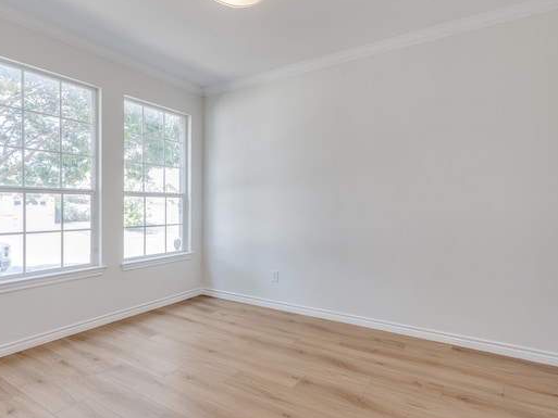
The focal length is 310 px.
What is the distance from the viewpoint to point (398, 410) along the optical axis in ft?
5.92

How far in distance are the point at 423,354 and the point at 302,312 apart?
4.34ft

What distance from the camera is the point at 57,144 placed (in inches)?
114

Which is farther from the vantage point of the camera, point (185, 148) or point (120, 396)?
point (185, 148)

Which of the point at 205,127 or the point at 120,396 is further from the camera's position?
the point at 205,127

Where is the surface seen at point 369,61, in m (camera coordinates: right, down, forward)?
(0.89, -1.46, 3.04)

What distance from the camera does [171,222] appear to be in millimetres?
4006

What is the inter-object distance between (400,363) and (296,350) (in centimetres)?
82

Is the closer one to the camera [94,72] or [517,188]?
[517,188]

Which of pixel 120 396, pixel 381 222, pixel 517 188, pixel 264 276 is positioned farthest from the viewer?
pixel 264 276

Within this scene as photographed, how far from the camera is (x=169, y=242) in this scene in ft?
13.0

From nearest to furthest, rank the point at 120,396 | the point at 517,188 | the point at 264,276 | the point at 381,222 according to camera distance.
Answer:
the point at 120,396
the point at 517,188
the point at 381,222
the point at 264,276

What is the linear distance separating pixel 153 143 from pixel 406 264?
3.10 m

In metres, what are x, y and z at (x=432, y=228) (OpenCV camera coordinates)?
(1.37, 0.17, 2.74)

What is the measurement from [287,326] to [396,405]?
1413mm

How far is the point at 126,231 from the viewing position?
3464 millimetres

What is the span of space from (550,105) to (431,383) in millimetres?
2205

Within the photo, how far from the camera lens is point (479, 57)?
8.32 feet

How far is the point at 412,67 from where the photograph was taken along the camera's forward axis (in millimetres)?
2822

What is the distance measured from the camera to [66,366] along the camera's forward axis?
2.33m

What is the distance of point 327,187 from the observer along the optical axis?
3295mm

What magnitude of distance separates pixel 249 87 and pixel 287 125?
77cm

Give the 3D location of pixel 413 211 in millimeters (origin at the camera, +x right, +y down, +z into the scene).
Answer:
(1239, 20, 2827)
